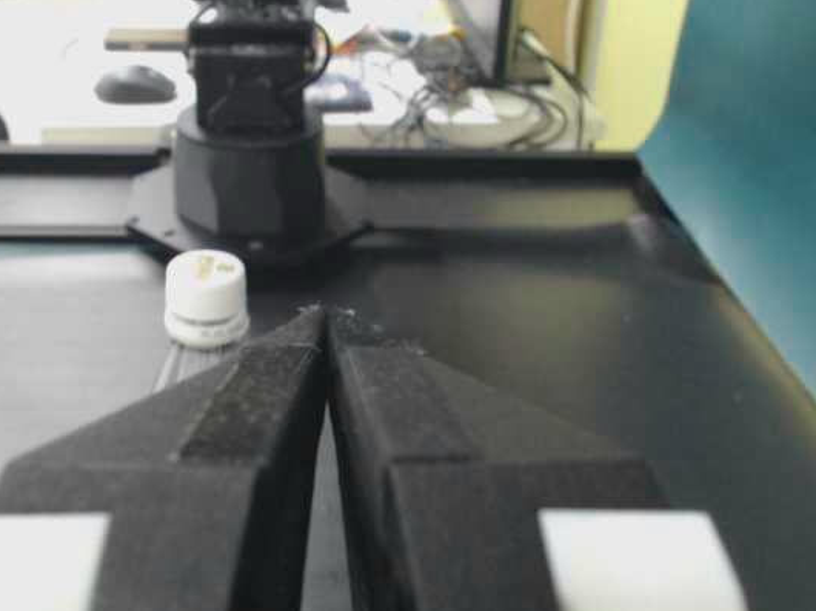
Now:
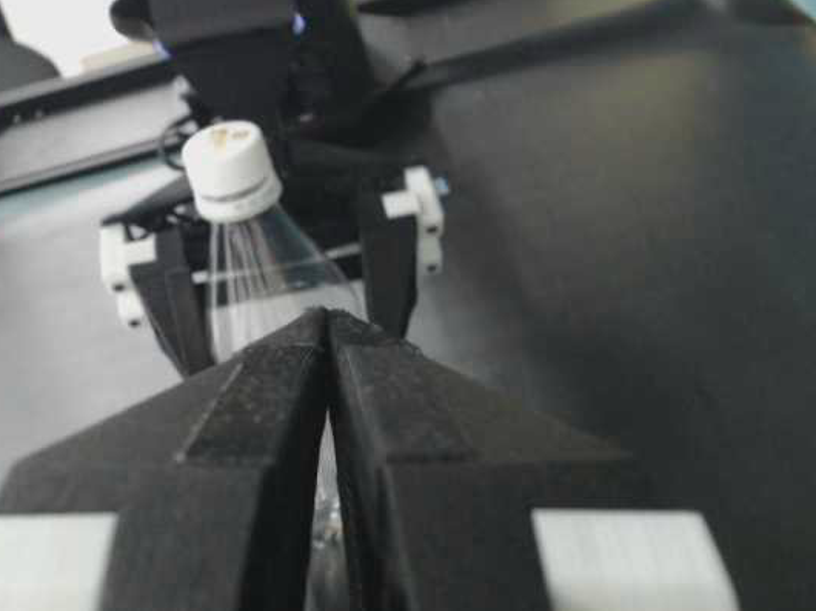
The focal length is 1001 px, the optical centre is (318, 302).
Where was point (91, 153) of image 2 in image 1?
[36, 222]
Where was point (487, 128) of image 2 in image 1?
[419, 301]
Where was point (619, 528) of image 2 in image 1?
on the gripper
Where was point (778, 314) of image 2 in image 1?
hidden
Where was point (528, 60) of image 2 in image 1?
[468, 250]
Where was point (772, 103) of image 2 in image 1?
[676, 348]
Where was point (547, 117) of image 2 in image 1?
[476, 306]
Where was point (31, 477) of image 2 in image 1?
on the gripper
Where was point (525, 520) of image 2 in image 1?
on the gripper
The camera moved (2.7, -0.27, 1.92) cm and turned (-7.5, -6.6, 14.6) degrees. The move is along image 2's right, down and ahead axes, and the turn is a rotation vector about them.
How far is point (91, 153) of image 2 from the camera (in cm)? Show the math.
Match in image 1: (36, 222)
Lens distortion: small
With the camera's turn undone = (36, 222) rotated by (7.5, 6.6, -14.6) degrees = (126, 152)
Shift in x = 126 - 91 = 35 px
Pixels from centre = 126 - 318 = -192 px
Depth = (focal length · move right - pixels from centre · move ahead) / shift = (1001 · 2.7 - (-192) · 1.92) / 35 = (2702.7 - (-368.64)) / 35 = 3071.34 / 35 = 87.8 cm
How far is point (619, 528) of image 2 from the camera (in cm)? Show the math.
Match in image 1: it moves with the camera, so can't triangulate
Estimated depth ≈ 7.8 cm
